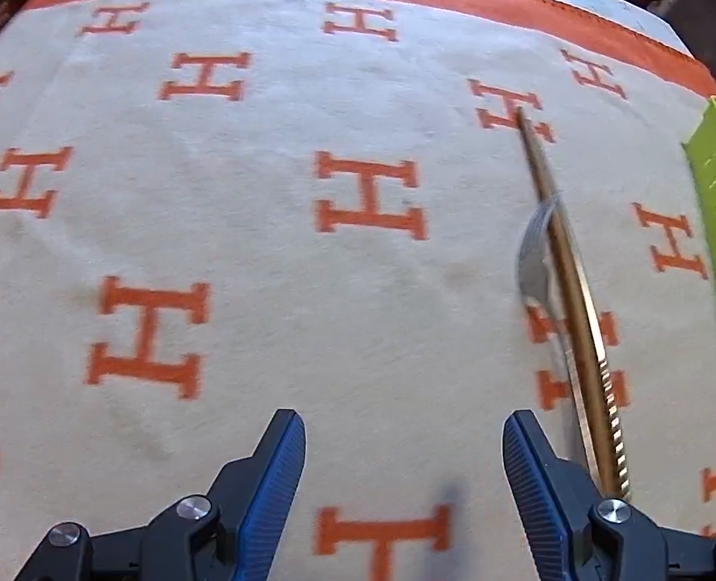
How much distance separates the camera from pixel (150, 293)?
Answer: 166mm
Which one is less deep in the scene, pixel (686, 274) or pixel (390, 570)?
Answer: Pixel (390, 570)
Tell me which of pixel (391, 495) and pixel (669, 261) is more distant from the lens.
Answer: Pixel (669, 261)
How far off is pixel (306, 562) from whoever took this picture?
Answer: 132mm
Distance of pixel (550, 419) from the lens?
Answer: 163mm
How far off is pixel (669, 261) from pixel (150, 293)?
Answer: 254mm
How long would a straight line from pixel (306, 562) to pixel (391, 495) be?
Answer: 37mm
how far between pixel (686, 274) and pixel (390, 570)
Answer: 214mm
